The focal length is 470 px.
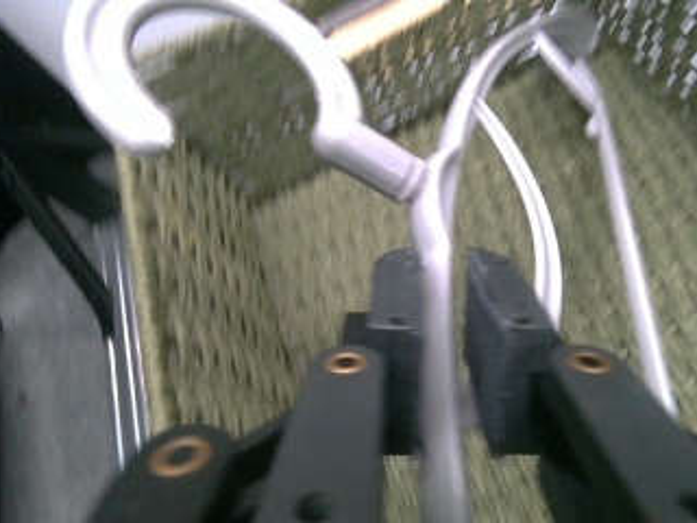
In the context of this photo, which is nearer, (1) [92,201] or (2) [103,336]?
(2) [103,336]

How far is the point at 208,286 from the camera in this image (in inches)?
7.90

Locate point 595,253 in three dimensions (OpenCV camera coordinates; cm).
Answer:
(12.3, -0.4, 22.4)

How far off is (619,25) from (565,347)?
0.266 metres

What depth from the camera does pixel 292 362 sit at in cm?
25.2

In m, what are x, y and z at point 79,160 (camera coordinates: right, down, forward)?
(-0.629, -0.239, 1.163)

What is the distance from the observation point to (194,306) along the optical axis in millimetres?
182

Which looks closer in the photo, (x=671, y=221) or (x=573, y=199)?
(x=671, y=221)

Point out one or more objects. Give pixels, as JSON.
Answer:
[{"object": "hanger", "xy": [438, 197]}]

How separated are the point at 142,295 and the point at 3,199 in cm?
112.9

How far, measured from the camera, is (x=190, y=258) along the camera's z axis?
20.0 cm

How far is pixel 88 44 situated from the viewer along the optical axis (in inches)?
4.36

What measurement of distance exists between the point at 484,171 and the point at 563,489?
0.223 metres

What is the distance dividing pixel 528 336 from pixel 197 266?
15.7 cm

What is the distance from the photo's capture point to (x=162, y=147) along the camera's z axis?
0.368 feet

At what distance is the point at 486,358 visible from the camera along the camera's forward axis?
0.265ft

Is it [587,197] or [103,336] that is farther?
[103,336]

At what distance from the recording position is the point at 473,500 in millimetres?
198
